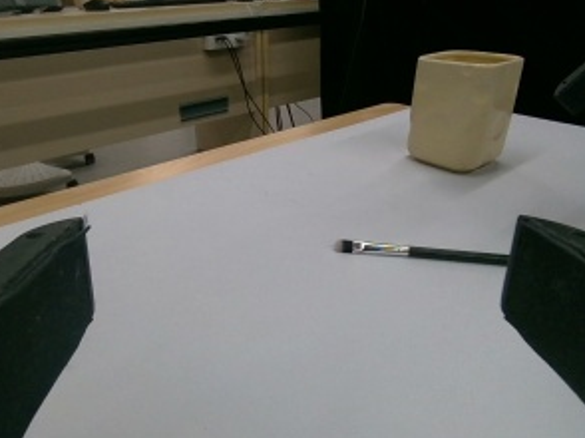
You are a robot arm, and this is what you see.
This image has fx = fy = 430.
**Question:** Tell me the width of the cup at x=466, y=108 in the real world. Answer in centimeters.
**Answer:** The cup at x=466, y=108: about 9.7cm.

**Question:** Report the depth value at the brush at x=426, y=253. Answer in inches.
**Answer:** Close to 12.4in.

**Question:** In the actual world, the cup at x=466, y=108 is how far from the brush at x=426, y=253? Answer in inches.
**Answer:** Roughly 7.0in.

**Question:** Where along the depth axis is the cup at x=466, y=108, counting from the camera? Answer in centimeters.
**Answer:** 41.1cm.

